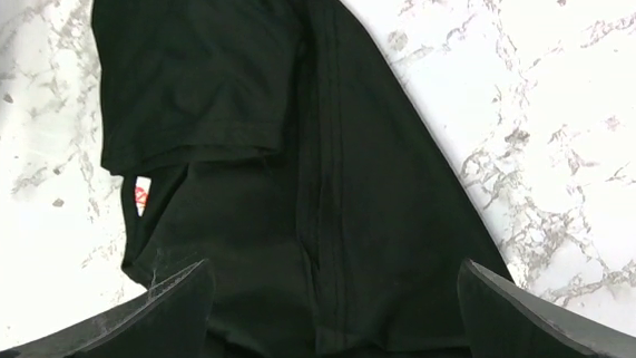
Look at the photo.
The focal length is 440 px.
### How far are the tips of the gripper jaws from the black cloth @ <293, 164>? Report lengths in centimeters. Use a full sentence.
Right now, the black cloth @ <293, 164> is 14 cm from the gripper tips.

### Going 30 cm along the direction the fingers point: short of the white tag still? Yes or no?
No.

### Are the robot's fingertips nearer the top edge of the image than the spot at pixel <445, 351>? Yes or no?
Yes.

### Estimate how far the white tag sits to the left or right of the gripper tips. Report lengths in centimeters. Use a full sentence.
The left/right displacement of the white tag relative to the tool tip is 14 cm left.

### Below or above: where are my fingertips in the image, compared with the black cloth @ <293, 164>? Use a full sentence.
The fingertips appear below the black cloth @ <293, 164> in the image.

